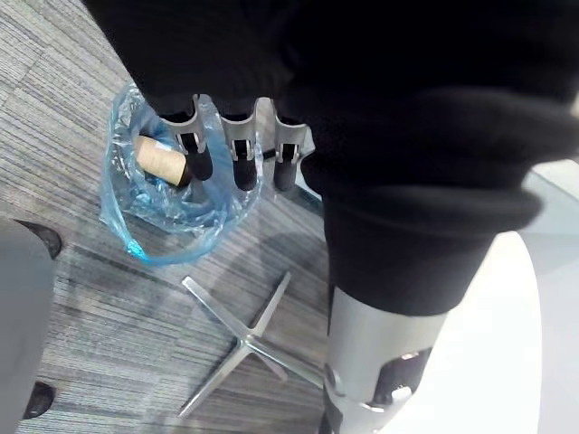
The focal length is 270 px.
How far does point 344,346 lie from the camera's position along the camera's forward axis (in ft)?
0.23

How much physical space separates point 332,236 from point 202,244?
378mm

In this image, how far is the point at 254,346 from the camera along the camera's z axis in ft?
2.30

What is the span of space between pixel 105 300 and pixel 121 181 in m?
0.34

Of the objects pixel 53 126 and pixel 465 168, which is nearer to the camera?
pixel 465 168

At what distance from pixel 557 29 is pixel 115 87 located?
705mm

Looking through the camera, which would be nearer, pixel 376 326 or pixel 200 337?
pixel 376 326

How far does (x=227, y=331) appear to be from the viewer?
0.74 metres

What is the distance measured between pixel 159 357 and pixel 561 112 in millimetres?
758

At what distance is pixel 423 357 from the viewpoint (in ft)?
0.24

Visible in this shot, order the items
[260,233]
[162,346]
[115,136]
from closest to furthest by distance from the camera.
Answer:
[115,136] → [162,346] → [260,233]

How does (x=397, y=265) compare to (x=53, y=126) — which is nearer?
(x=397, y=265)

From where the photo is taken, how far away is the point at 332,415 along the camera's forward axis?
0.09 meters

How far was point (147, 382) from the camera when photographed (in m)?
0.61

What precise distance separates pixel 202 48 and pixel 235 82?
1.0 cm

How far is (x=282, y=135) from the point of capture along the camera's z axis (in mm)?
124

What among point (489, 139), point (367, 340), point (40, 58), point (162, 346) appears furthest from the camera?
point (162, 346)

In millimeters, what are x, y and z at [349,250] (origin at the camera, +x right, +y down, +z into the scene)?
(11, 6, 62)

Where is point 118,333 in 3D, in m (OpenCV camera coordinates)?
(-0.376, 0.224, 0.576)

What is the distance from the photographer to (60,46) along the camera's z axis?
49.7 cm

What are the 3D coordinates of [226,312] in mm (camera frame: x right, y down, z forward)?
(-183, 220, 699)

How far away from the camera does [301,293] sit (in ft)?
2.98

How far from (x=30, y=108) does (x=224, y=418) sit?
81.0 centimetres
